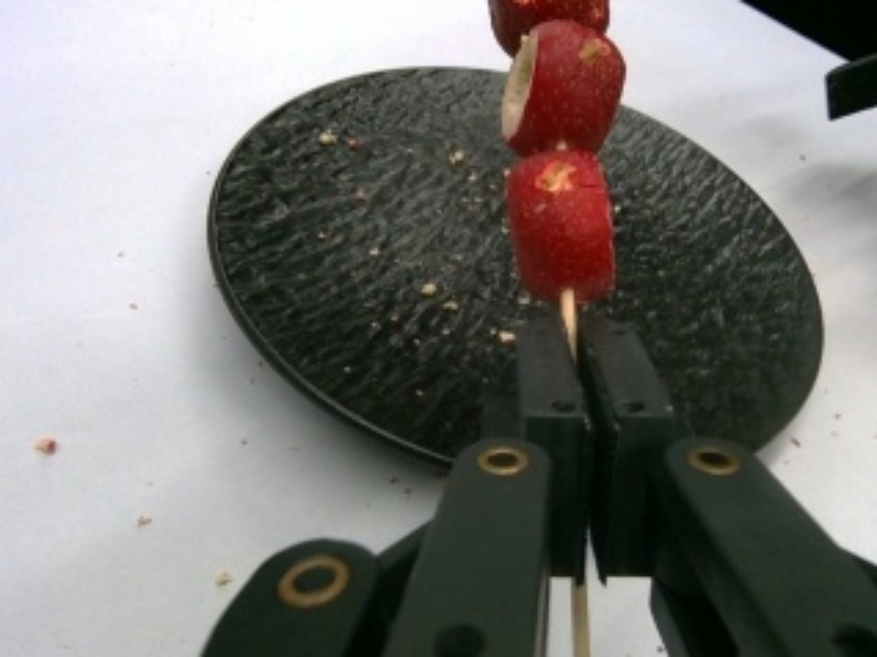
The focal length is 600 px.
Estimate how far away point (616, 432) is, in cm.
7.6
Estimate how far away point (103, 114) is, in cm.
23.2
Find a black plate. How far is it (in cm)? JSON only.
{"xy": [354, 219], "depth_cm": 20.4}
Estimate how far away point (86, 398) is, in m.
0.15
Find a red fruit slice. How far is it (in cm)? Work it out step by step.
Position in the image: (566, 75)
Edges: (509, 79), (620, 104)
Span in the image = sqrt((620 - 509)**2 + (104 - 79)**2) = 114 px
True span ~ 2.3 cm
Depth = focal length * true span / span in the image = 600 * 2.3 / 114 = 12.1 cm
